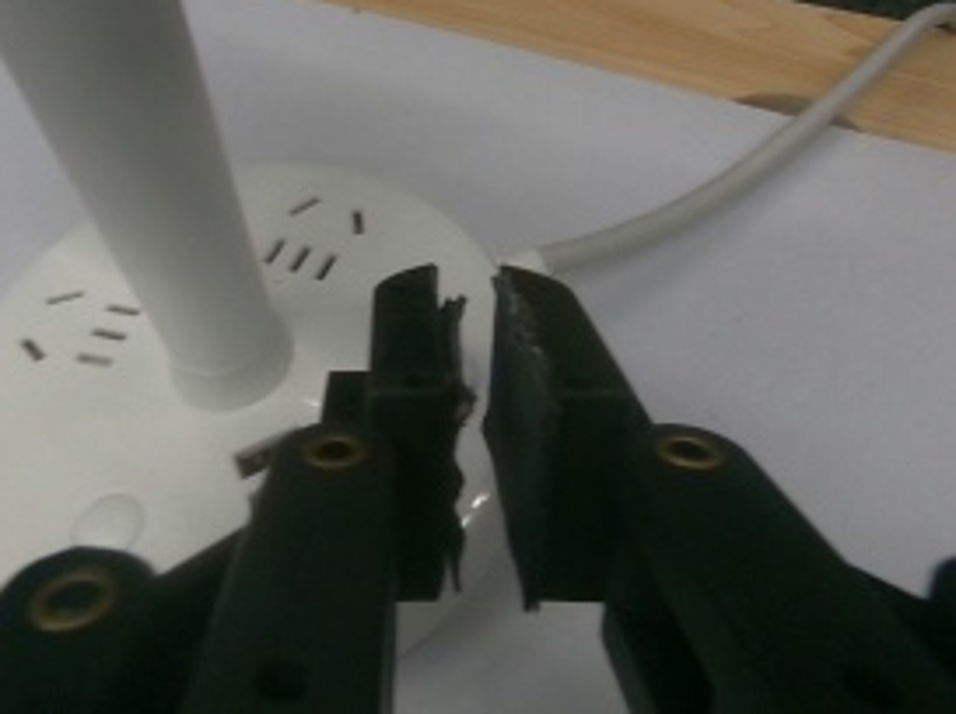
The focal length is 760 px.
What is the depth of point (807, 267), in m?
0.193
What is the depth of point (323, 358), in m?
0.148
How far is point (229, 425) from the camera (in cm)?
14.1
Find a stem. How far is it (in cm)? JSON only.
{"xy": [106, 120], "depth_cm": 9.5}
